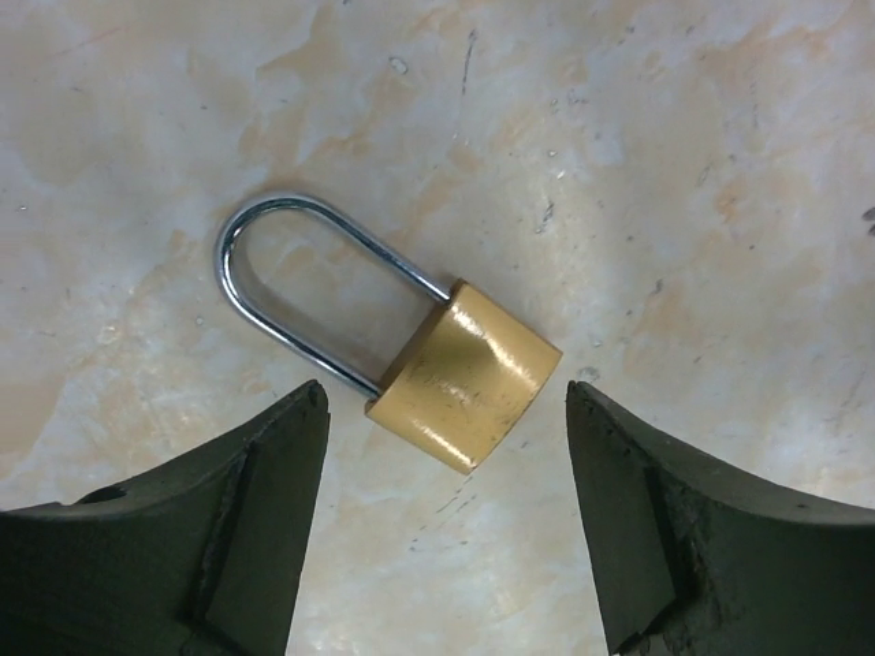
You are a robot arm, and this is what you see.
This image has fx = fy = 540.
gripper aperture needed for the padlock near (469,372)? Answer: 1.9 inches
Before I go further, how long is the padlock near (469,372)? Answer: 4.5 inches
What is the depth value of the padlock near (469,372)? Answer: 7.0 inches
